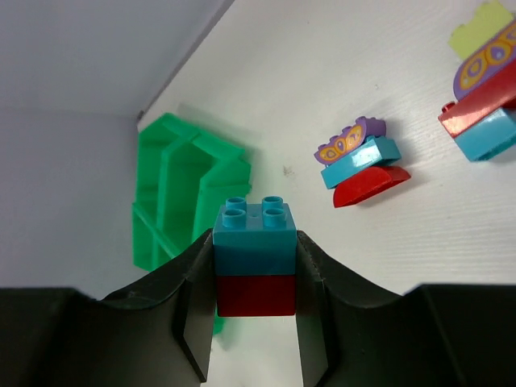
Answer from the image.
Input: The cyan-blue lego at (255, 235) — how wide is it in reality?
[A] 5.3 centimetres
[B] 3.1 centimetres
[C] 1.8 centimetres
[D] 1.1 centimetres
Output: [B]
Input: Depth estimate for the cyan-blue brick at (493, 135), please.
[A] 82.5 centimetres
[B] 39.9 centimetres
[C] 19.3 centimetres
Output: [C]
Input: Find the distance between the cyan-blue lego at (255, 235) and the camera.
[A] 11.8 centimetres
[B] 25.9 centimetres
Output: [A]
